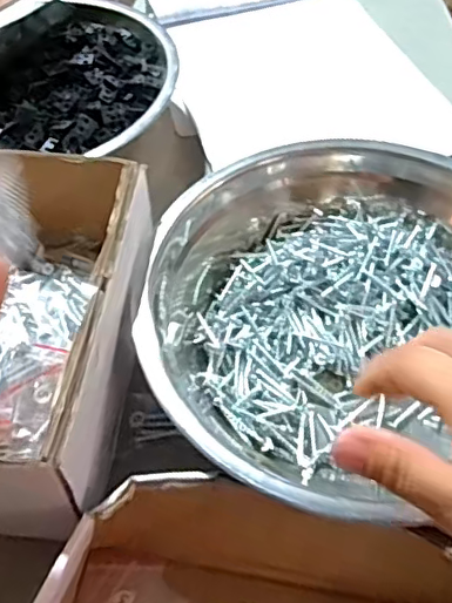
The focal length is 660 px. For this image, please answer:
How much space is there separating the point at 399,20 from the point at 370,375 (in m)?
0.505

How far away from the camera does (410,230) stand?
0.442m

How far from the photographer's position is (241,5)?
2.167ft

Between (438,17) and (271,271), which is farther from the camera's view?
(438,17)

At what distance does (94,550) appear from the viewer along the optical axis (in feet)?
1.170

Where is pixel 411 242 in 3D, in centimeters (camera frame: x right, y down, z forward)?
(12.2, -4.0, 43.5)

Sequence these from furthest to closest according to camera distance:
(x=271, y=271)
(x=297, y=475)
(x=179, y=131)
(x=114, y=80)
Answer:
(x=179, y=131) → (x=114, y=80) → (x=271, y=271) → (x=297, y=475)

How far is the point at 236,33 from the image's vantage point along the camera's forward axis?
642mm

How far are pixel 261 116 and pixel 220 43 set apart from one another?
0.112 meters

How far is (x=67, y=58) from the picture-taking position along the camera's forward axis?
0.501 m

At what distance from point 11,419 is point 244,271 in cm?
17.0

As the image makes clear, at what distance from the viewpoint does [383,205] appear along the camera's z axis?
1.576 feet

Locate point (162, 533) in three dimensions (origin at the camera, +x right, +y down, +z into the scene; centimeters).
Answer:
(-3.4, 12.0, 36.4)

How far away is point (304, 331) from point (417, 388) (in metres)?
0.144

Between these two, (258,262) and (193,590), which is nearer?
(193,590)

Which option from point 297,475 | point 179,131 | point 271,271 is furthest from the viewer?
point 179,131

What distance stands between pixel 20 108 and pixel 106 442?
252mm

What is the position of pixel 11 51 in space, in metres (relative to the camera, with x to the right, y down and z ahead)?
(-0.171, -0.199, 0.501)

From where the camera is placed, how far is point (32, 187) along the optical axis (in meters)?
0.433

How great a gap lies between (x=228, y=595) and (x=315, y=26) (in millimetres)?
523

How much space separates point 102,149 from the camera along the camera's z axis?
457 millimetres

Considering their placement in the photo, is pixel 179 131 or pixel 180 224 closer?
pixel 180 224

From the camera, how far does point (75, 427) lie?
30.0 cm
